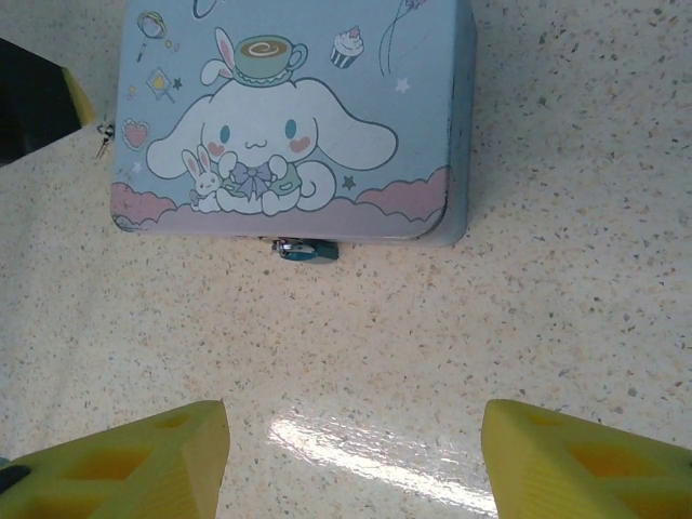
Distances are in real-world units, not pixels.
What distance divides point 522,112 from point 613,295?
0.325 feet

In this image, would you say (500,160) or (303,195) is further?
(500,160)

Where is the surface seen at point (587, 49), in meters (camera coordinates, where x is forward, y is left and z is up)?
(0.202, -0.116, 0.104)

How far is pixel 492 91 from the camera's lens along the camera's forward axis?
0.218m

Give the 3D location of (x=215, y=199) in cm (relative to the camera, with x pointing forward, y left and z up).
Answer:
(19.3, 6.0, 2.9)

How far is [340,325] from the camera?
24.8 centimetres

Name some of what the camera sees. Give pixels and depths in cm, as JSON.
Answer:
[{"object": "tin", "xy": [292, 108], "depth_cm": 17.8}, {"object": "padlock", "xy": [305, 250], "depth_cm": 22.3}]

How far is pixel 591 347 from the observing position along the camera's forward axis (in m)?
0.198

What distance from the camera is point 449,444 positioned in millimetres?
222

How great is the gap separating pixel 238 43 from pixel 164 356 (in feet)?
0.705

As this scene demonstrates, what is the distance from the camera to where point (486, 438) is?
92 mm

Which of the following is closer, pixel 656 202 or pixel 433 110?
pixel 433 110

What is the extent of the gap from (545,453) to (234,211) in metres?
0.156

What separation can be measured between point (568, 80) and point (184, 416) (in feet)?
0.725

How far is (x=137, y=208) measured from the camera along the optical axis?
0.694ft

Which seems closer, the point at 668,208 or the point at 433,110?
the point at 433,110

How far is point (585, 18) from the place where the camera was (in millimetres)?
203

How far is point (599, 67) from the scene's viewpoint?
0.200 metres
